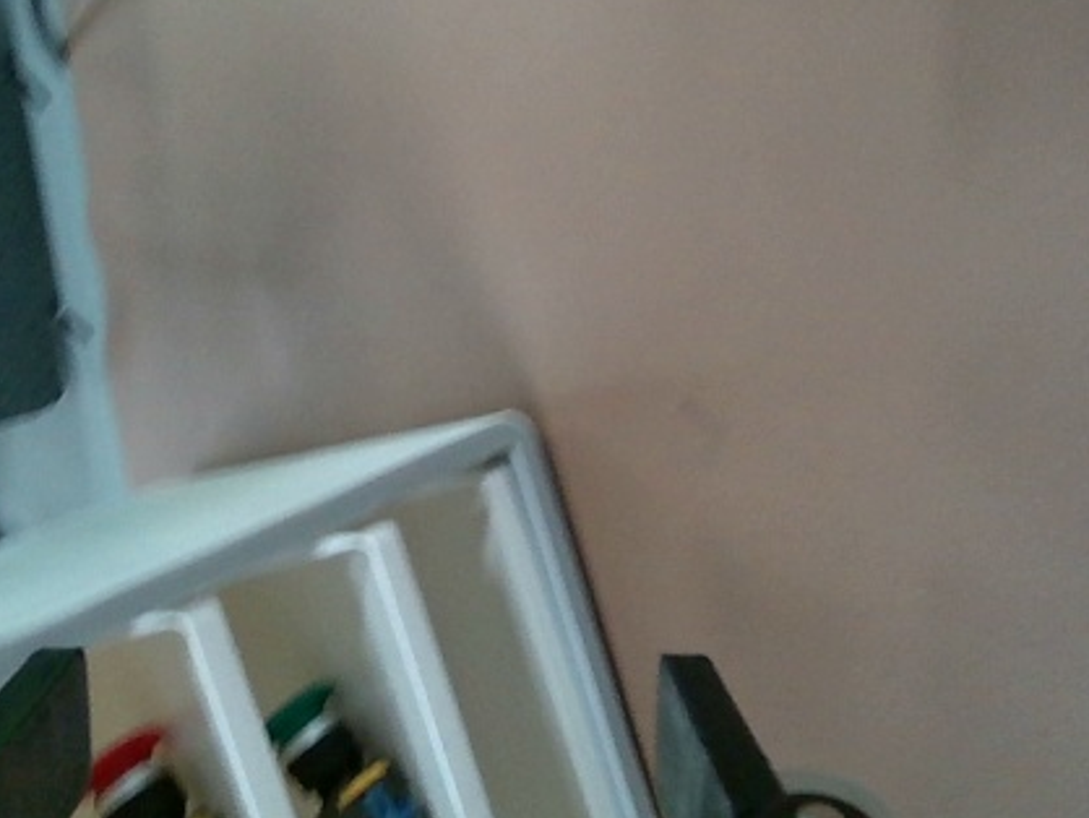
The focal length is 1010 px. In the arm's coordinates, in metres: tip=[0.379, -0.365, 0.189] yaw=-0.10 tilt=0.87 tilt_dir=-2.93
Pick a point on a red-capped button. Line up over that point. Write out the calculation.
Red-capped button: at (147, 814)
Where the gripper would land: (913, 392)
Offset right in the picture: about -0.163 m
Offset up in the picture: about -0.153 m
Picture right, in the arm's axes = (cos(yaw), sin(yaw)) = (cos(-0.10), sin(-0.10)) = (0.995, -0.100)
Picture up, in the arm's axes = (-sin(yaw), cos(yaw)) = (0.100, 0.995)
Move = offset right * picture right + offset up * picture up = -0.163 * (0.995, -0.100) + (-0.153) * (0.100, 0.995) = (-0.177, -0.136) m
Target = tip + move = (0.379, -0.365) + (-0.177, -0.136) = (0.202, -0.501) m
Length of the move = sqrt((-0.177)^2 + (-0.136)^2) = 0.223 m
Lined up to begin with (within 0.02 m)? 0.223 >= 0.02, so no
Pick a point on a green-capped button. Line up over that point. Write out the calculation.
Green-capped button: at (345, 775)
Where the gripper would land: (913, 392)
Offset right in the picture: about -0.143 m
Offset up in the picture: about -0.166 m
Picture right, in the arm's axes = (cos(yaw), sin(yaw)) = (cos(-0.10), sin(-0.10)) = (0.995, -0.100)
Picture up, in the arm's axes = (-sin(yaw), cos(yaw)) = (0.100, 0.995)
Move = offset right * picture right + offset up * picture up = -0.143 * (0.995, -0.100) + (-0.166) * (0.100, 0.995) = (-0.159, -0.151) m
Target = tip + move = (0.379, -0.365) + (-0.159, -0.151) = (0.220, -0.516) m
Length of the move = sqrt((-0.159)^2 + (-0.151)^2) = 0.219 m
Lined up to begin with (within 0.02 m)? 0.219 >= 0.02, so no
